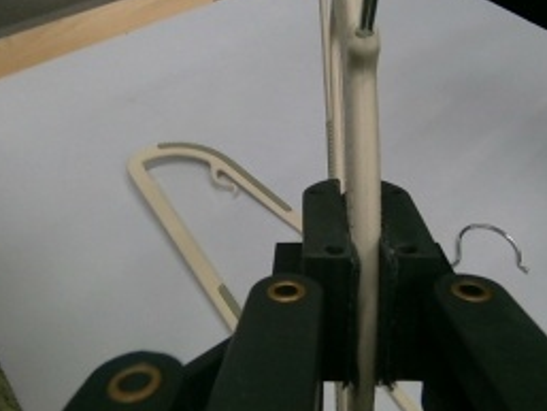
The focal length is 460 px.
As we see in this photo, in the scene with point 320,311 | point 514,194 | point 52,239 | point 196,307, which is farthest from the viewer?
point 514,194

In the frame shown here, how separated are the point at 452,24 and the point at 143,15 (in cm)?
35.6

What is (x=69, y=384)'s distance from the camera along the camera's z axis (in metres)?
0.269

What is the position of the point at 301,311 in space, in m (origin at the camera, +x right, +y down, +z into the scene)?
(0.004, 0.016, 0.068)

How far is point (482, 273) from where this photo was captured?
1.047 feet

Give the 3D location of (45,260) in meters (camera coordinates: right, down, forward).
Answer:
(-0.150, 0.036, 0.317)

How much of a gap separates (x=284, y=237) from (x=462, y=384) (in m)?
0.273

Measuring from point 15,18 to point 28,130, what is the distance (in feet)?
4.685

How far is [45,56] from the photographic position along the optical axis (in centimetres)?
48.0

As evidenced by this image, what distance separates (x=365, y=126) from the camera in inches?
3.27

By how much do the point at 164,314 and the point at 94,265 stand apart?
0.200 ft

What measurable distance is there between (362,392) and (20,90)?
43.1 centimetres

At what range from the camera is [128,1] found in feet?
1.807

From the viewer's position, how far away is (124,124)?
39.7cm

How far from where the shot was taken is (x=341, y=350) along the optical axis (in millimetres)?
82

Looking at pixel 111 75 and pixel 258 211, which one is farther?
pixel 111 75

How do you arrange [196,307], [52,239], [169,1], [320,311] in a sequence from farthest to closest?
[169,1]
[52,239]
[196,307]
[320,311]

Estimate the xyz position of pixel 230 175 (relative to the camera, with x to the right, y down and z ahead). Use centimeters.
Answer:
(-3.2, -2.3, 36.1)

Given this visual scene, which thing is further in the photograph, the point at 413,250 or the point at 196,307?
the point at 196,307

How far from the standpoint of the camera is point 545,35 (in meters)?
0.513

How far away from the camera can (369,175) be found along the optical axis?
84 mm

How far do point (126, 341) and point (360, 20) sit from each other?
0.837ft
